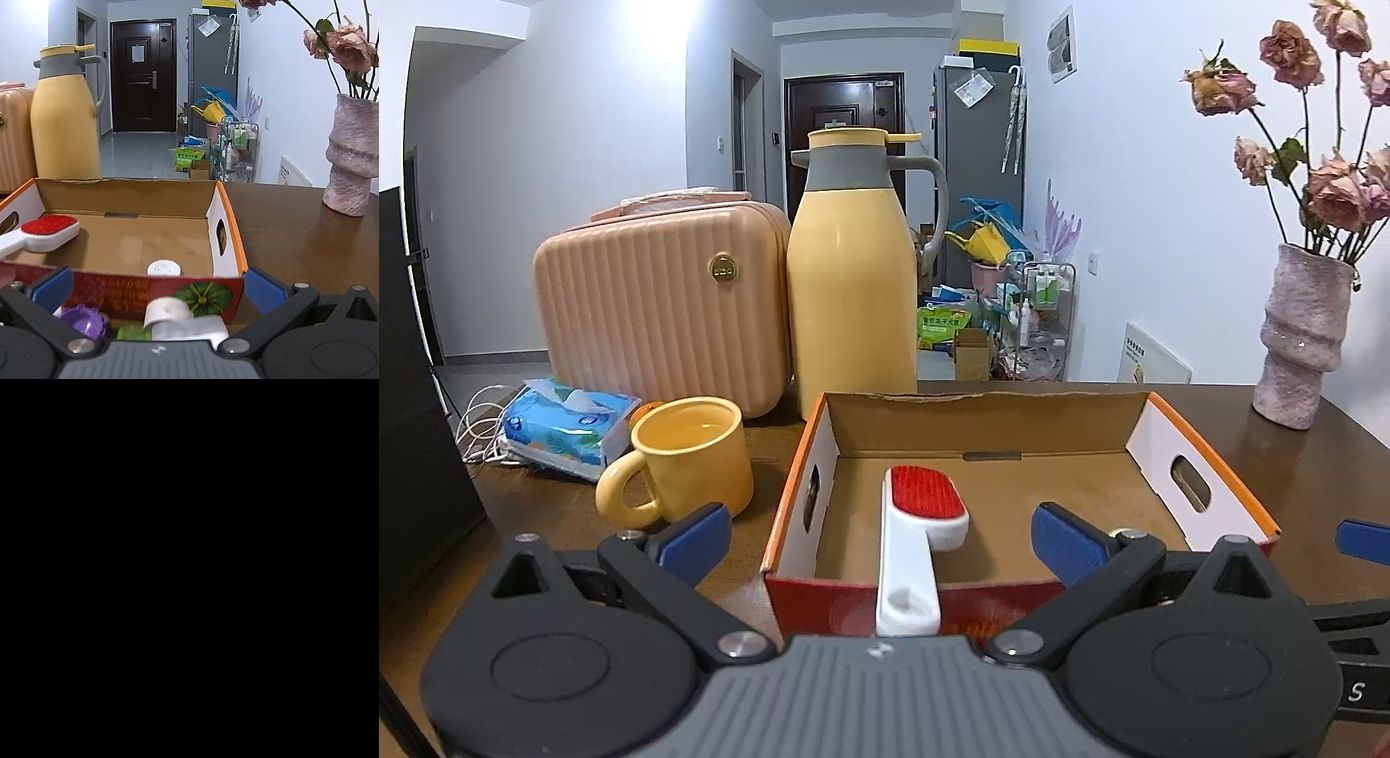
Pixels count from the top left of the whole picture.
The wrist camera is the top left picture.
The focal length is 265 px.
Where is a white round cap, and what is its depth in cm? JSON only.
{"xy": [164, 268], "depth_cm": 31.4}
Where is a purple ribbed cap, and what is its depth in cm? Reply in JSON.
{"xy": [85, 323], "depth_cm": 22.8}
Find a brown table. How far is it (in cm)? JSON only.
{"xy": [319, 252], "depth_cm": 35.0}
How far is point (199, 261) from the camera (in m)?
0.343
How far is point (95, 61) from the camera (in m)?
0.436
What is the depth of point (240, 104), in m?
2.448
